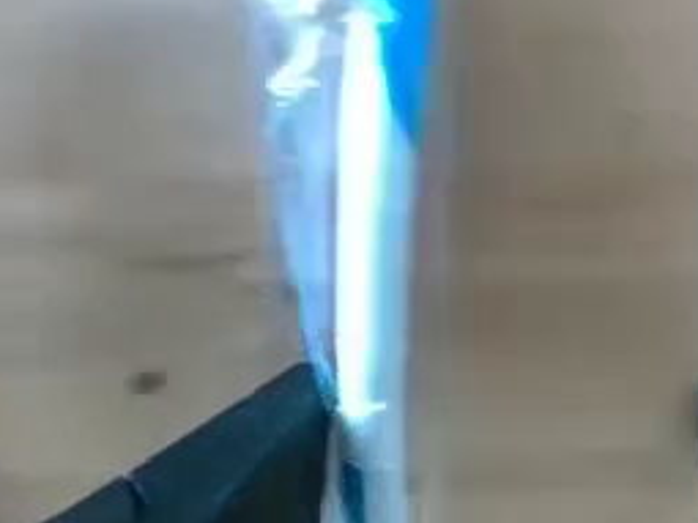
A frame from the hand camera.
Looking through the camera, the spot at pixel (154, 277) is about 101 millimetres away.
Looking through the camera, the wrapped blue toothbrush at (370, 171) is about 88 millimetres away.
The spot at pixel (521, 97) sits 93 millimetres from the camera.
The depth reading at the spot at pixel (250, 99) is 92 millimetres.
